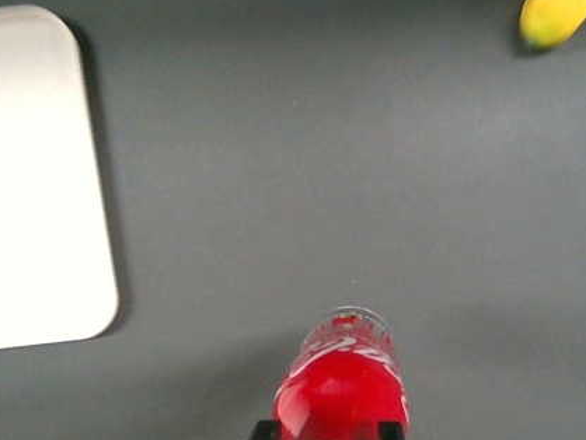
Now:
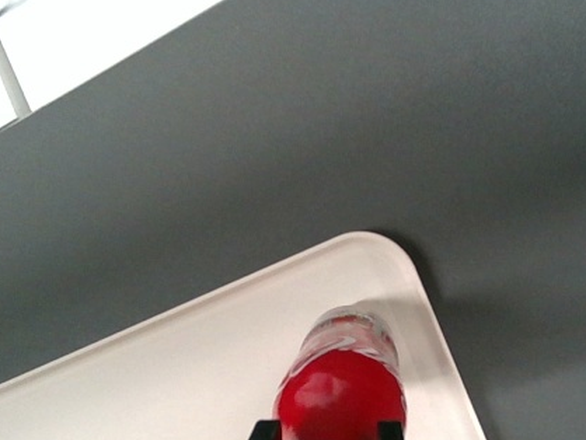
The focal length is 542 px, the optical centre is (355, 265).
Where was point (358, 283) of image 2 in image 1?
[34, 53]
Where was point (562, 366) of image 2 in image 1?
[161, 150]
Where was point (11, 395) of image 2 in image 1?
out of view
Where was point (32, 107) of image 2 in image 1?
out of view
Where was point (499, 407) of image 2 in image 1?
[113, 167]
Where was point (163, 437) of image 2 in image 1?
out of view
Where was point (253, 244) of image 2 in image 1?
out of view
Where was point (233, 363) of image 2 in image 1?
out of view
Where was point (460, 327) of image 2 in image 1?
[100, 105]
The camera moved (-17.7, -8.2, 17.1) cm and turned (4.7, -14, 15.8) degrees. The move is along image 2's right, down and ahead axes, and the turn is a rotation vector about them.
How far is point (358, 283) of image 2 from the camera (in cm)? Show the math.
Match in image 1: (34, 53)
Lens distortion: small
Without the rotation = (34, 53) rotated by (-4.7, 14, -15.8) degrees = (164, 188)
Shift in x = 164 - 358 = -194 px
Pixels from centre = 164 - 355 = -191 px
Depth = (focal length * move right - pixels from centre * move ahead) / shift = (542 * (-17.7) - (-191) * 17.1) / (-194) = (-9593.4 - (-3266.1)) / (-194) = -6327.3 / (-194) = 32.6 cm
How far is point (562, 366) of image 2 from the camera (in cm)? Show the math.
Match in image 1: (161, 150)
Lens distortion: small
Without the rotation = (161, 150) rotated by (-4.7, 14, -15.8) degrees = (285, 236)
Shift in x = 285 - 562 = -277 px
Pixels from centre = 285 - 355 = -70 px
Depth = (focal length * move right - pixels from centre * move ahead) / shift = (542 * (-17.7) - (-70) * 17.1) / (-277) = (-9593.4 - (-1197)) / (-277) = -8396.4 / (-277) = 30.3 cm
